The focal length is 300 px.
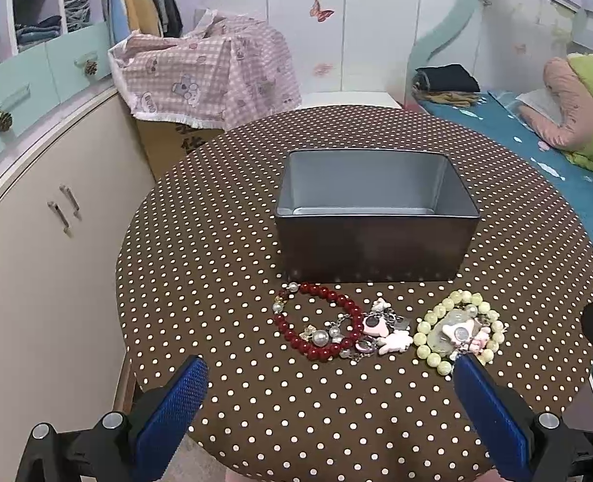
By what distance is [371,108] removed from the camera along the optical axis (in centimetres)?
52.5

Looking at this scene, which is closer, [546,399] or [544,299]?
[546,399]

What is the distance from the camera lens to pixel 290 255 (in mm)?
225

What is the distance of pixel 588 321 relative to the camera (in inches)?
3.63

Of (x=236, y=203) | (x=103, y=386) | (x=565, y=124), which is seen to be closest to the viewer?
(x=236, y=203)

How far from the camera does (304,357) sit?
0.199m

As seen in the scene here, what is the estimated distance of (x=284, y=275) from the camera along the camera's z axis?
0.833 feet

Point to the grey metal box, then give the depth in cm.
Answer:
(375, 218), 19.4 cm

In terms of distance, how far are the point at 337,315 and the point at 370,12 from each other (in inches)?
68.02

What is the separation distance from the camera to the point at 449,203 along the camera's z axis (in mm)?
242

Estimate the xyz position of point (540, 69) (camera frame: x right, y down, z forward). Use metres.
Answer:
(1.523, -1.206, 1.269)

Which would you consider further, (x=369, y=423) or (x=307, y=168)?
(x=307, y=168)

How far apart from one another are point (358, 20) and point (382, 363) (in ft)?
5.735

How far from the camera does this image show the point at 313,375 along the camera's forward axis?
18.8cm

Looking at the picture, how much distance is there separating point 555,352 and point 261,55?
51.58 inches

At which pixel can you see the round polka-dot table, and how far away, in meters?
[235,287], 0.250 meters

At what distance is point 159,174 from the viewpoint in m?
1.192

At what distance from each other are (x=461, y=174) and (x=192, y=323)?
1.166 feet

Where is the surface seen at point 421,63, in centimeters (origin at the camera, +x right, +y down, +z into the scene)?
(67.7, -105.2, 143.3)
